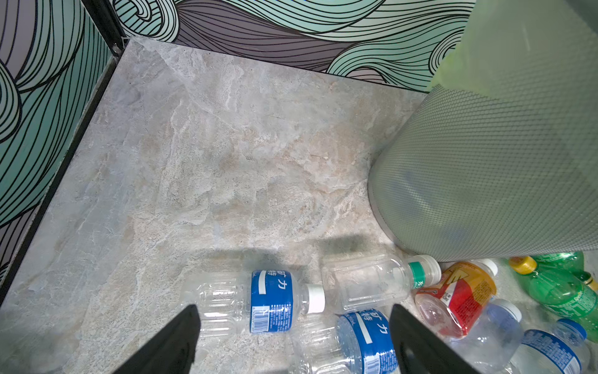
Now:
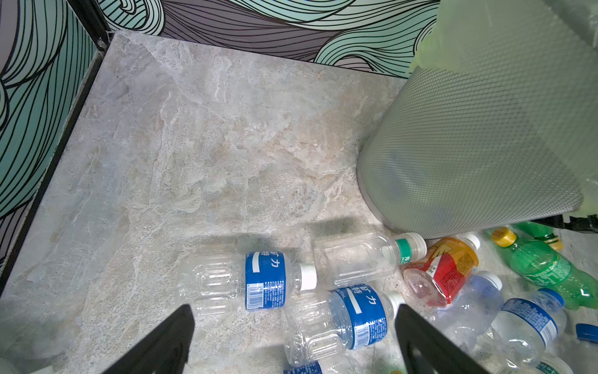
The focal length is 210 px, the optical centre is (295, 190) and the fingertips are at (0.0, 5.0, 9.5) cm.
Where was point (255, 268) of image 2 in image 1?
[261, 289]
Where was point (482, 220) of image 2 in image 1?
[503, 248]
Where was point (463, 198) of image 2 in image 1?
[484, 226]
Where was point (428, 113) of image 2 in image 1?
[449, 135]
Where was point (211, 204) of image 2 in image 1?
[218, 217]
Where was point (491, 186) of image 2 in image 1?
[514, 214]
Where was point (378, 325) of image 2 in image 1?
[389, 356]
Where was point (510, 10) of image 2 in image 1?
[551, 35]
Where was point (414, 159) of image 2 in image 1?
[430, 182]
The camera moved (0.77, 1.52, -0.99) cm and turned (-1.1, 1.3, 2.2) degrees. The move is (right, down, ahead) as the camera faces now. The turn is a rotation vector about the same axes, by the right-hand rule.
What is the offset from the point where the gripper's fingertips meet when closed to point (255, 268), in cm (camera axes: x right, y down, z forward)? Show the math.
In image 1: (261, 289)
Lens distortion: small
With the camera's turn undone = (261, 289) rotated by (1.1, -1.3, -2.2) degrees = (260, 286)
Shift in y = 286 - 268 = 18 px
Pixels from centre = 286 - 190 = 96 px
Depth = (focal length * move down - pixels from centre * move ahead) / shift = (210 * 1.52 - 96 * (-0.99)) / 18 = (319.2 - (-95.04)) / 18 = 414.24 / 18 = 23.0 cm
Right of the camera ~ -4.3 cm
Down from the camera ~ 8.0 cm
From the fingertips = (right, down, depth) - fingertips = (-4.3, 8.0, 23.0) - (0.0, 5.0, 9.5) = (-4.3, 3.0, 13.5) cm
Between the fingers? no
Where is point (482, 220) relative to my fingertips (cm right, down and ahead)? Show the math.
In image 1: (503, 248)
Lens distortion: small, but non-square pixels can throw off triangulation
Estimated depth ~ 24.7 cm
Right of the camera ~ 22.1 cm
Down from the camera ~ 3.3 cm
From the fingertips = (right, down, depth) - fingertips = (22.1, 3.3, 24.7) - (0.0, 5.0, 9.5) = (22.1, -1.7, 15.2) cm
Between the fingers? no
